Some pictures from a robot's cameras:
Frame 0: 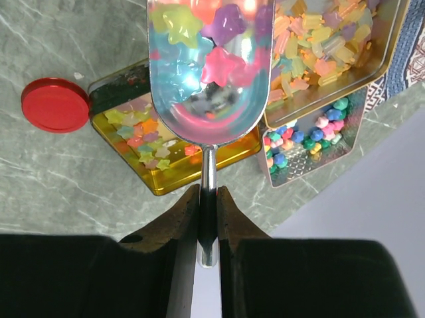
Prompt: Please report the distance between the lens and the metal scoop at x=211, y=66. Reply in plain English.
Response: The depth of the metal scoop at x=211, y=66 is 12.7 cm.

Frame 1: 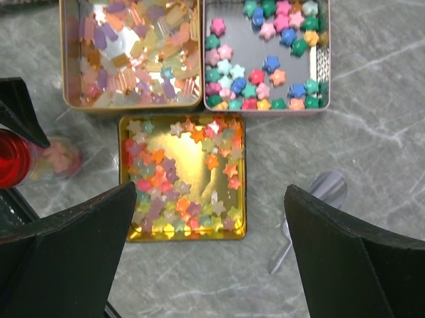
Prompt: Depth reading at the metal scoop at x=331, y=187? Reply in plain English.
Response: The camera depth at the metal scoop at x=331, y=187 is 39.9 cm.

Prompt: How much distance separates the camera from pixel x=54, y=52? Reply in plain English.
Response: The camera sees pixel x=54, y=52 at a depth of 39.0 cm.

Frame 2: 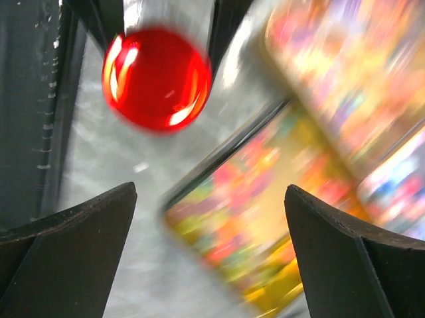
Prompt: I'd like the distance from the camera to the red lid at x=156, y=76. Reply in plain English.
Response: The red lid at x=156, y=76 lies at roughly 15.0 cm from the camera.

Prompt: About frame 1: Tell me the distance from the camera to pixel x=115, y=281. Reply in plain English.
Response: From the lens, pixel x=115, y=281 is about 39.6 cm away.

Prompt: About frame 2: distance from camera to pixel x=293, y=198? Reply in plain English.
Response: The range from the camera to pixel x=293, y=198 is 13.2 cm.

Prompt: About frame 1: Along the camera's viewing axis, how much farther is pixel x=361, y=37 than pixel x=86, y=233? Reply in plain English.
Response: Pixel x=361, y=37 is more remote from the camera than pixel x=86, y=233 by 30.0 cm.

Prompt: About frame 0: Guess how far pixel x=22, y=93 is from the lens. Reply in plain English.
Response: The camera's distance to pixel x=22, y=93 comes out to 25.9 cm.

